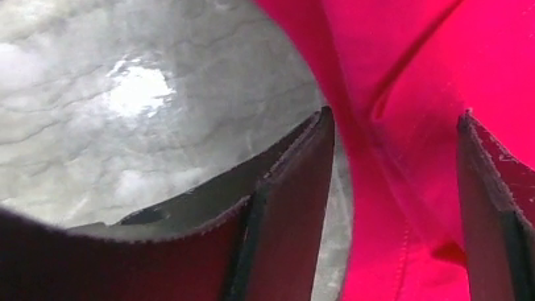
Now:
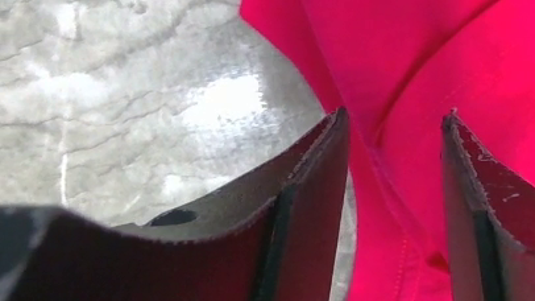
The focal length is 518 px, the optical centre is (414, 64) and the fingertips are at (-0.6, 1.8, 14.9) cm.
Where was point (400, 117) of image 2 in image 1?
[408, 89]
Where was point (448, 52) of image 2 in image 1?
[469, 13]
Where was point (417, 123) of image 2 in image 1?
[427, 95]
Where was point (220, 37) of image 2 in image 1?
out of view
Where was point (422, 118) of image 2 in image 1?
[433, 89]
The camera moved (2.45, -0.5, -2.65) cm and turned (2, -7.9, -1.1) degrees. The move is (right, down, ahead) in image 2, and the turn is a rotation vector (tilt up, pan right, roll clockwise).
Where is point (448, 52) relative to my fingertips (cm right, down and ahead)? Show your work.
Match in image 1: (469, 13)
Lens distortion: small
With the camera's turn undone = (469, 13) rotated by (-2, 7.9, 1.1) degrees = (543, 32)
Disparity in x = 543 - 448 = 95 px
Pixels from centre = 543 - 414 = 129 px
Depth = (focal length × move right - pixels from centre × move ahead) / disparity = (518 × 2.45 - 129 × (-2.65)) / 95 = (1269.1 - (-341.85)) / 95 = 1610.95 / 95 = 17.0 cm
Right of the camera = (x - centre x) × depth / focal length = (448 - 414) × 17.0 / 518 = 1.1 cm
Down from the camera = (y - centre y) × depth / focal length = (52 - 64) × 17.0 / 518 = -0.4 cm
Offset = (right, down, depth) - fingertips = (1.1, -0.4, 17.0) - (-0.6, 1.8, 14.9) = (1.7, -2.2, 2.1) cm
If I closed now, would that point be between the fingertips? no
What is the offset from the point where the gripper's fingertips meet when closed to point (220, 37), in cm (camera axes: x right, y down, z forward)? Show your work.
Match in image 1: out of view, so can't triangulate
Depth ≈ 16.7 cm
Right of the camera = (x - centre x) × depth / focal length = (220 - 414) × 16.7 / 518 = -6.3 cm
Down from the camera = (y - centre y) × depth / focal length = (37 - 64) × 16.7 / 518 = -0.9 cm
Offset = (right, down, depth) - fingertips = (-6.3, -0.9, 16.7) - (-0.6, 1.8, 14.9) = (-5.7, -2.7, 1.8) cm
If I closed now, would that point be between the fingertips? no
